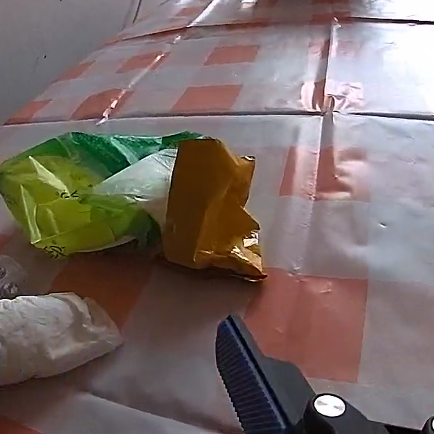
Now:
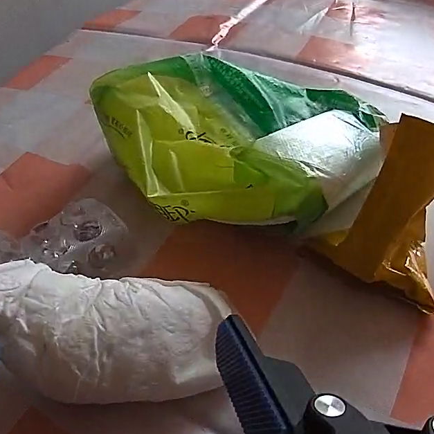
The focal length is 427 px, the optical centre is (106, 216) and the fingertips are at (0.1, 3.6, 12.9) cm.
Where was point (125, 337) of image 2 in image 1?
[11, 331]
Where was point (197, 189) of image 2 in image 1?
[67, 231]
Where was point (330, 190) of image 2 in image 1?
[154, 209]
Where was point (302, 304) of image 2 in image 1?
[157, 296]
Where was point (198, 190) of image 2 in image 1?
[68, 232]
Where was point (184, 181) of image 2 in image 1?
[59, 228]
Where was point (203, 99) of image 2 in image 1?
[74, 166]
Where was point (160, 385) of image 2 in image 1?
[41, 361]
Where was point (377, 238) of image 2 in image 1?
[192, 235]
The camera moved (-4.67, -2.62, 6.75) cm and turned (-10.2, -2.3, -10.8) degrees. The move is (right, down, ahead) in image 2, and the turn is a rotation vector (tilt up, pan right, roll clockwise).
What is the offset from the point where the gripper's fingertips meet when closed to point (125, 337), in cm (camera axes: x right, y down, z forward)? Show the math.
Same point in image 1: (11, 331)
Lens distortion: small
With the camera's turn undone = (11, 331) rotated by (10.2, 2.3, 10.8) degrees = (19, 235)
Parallax in x = 19 − 125 = -106 px
Pixels from centre = 19 − 106 = -87 px
Depth = (focal length × move right − pixels from centre × move ahead) / parallax = (427 × (-4.67) − (-87) × 6.75) / (-106) = (-1994.09 − (-587.25)) / (-106) = -1406.84 / (-106) = 13.3 cm
Right of the camera = (x − centre x) × depth / focal length = (125 − 106) × 13.3 / 427 = 0.6 cm
Down from the camera = (y − centre y) × depth / focal length = (337 − 216) × 13.3 / 427 = 3.8 cm
From the fingertips = (right, down, depth) − fingertips = (0.6, 3.8, 13.3) − (0.1, 3.6, 12.9) = (0.5, 0.2, 0.4) cm
Would the fingertips close on that exact spot? yes
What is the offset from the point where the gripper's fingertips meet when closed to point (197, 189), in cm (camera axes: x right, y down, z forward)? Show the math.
Same point in image 1: (67, 231)
Lens distortion: small
With the camera's turn undone = (67, 231) rotated by (10.2, 2.3, 10.8) degrees = (89, 149)
Parallax in x = 89 − 197 = -108 px
Pixels from centre = 89 − 106 = -17 px
Depth = (focal length × move right − pixels from centre × move ahead) / parallax = (427 × (-4.67) − (-17) × 6.75) / (-108) = (-1994.09 − (-114.75)) / (-108) = -1879.34 / (-108) = 17.4 cm
Right of the camera = (x − centre x) × depth / focal length = (197 − 106) × 17.4 / 427 = 3.7 cm
Down from the camera = (y − centre y) × depth / focal length = (189 − 216) × 17.4 / 427 = -1.1 cm
From the fingertips = (right, down, depth) − fingertips = (3.7, -1.1, 17.4) − (0.1, 3.6, 12.9) = (3.6, -4.7, 4.5) cm
Would the fingertips close on that exact spot? no
